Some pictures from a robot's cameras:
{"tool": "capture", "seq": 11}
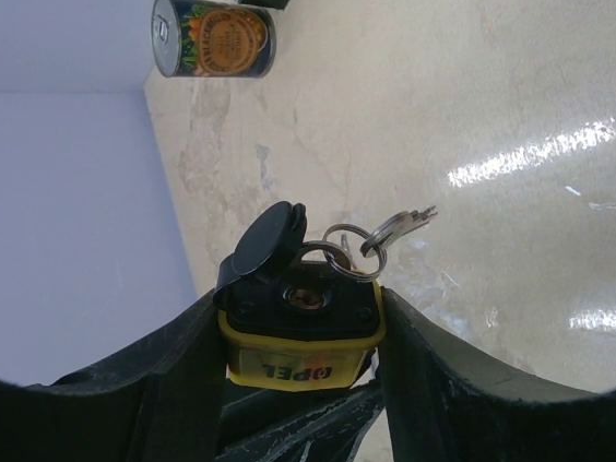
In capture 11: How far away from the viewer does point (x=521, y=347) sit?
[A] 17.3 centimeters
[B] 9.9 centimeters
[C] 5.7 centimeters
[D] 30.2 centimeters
D

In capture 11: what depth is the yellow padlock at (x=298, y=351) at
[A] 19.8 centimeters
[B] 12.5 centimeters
B

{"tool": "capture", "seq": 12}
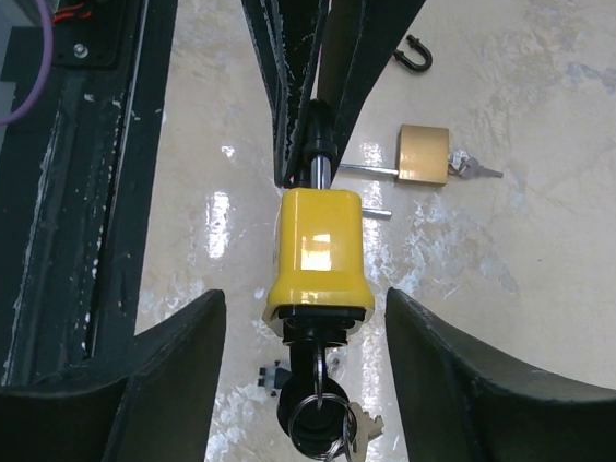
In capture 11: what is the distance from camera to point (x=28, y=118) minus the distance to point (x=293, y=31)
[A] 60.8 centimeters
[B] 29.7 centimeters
B

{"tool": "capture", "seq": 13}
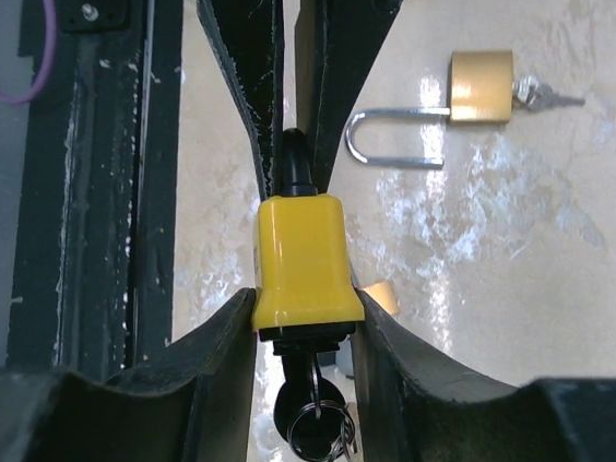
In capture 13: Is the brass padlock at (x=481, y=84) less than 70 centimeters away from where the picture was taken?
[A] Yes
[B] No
A

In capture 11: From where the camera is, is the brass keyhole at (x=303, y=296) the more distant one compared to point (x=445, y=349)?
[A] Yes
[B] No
A

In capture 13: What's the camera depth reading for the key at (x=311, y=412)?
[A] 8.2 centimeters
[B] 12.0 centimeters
B

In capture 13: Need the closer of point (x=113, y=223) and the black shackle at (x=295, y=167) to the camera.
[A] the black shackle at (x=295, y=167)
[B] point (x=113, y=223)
A

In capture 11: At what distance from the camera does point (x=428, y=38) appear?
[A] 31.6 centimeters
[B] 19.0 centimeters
A

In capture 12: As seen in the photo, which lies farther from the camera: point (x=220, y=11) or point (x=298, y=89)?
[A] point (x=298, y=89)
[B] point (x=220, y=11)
B

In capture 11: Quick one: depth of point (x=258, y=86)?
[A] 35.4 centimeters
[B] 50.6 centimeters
B

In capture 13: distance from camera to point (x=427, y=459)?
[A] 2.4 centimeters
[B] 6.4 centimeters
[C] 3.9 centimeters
B

